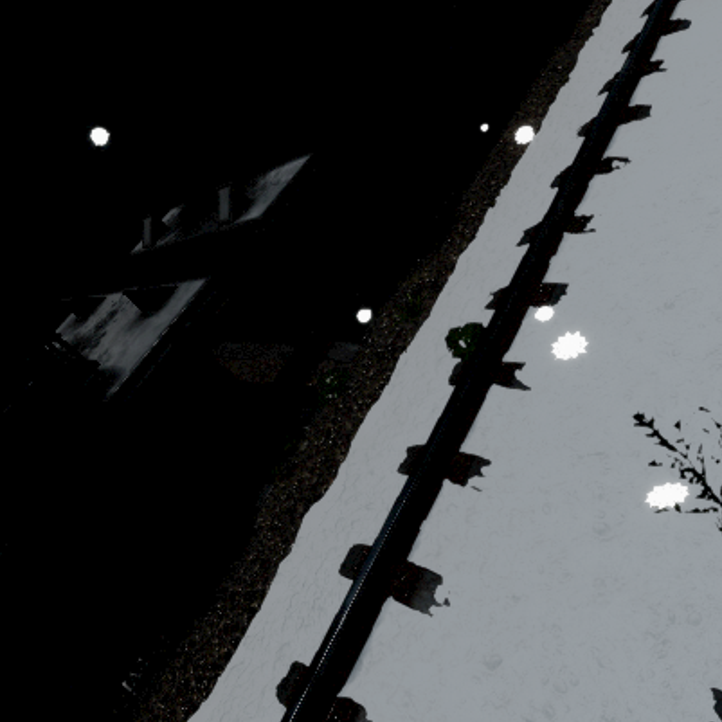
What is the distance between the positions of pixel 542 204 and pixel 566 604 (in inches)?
138

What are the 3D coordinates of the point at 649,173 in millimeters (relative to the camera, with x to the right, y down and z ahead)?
(2244, -1494, 4662)

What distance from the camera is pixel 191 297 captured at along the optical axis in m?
4.24

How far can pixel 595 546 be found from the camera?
9.84 ft

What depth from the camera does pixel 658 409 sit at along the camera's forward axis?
329 cm

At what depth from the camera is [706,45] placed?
17.9 feet

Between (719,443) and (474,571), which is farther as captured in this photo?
(474,571)

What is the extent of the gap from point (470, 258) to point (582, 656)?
11.6 ft

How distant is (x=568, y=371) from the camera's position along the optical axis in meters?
3.78

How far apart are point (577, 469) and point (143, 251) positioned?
507 cm

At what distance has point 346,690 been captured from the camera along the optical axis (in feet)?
10.3

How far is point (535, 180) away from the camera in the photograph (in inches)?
221

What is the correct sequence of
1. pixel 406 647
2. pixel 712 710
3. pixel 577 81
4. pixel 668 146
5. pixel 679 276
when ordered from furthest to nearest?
1. pixel 577 81
2. pixel 668 146
3. pixel 679 276
4. pixel 406 647
5. pixel 712 710

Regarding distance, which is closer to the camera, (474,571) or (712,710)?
(712,710)

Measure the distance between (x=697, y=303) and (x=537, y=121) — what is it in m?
3.82

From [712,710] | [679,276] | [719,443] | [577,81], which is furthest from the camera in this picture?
[577,81]

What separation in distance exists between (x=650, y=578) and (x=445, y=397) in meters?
1.80

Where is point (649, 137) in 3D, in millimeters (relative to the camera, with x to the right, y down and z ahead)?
(2390, -1892, 4944)

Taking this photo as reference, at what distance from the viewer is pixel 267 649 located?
3.72 metres

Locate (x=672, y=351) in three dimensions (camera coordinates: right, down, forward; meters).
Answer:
(1.77, -0.07, 3.48)

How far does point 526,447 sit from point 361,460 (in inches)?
52.7

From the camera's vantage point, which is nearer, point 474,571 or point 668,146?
point 474,571

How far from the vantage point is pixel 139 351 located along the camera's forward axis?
4.09 meters
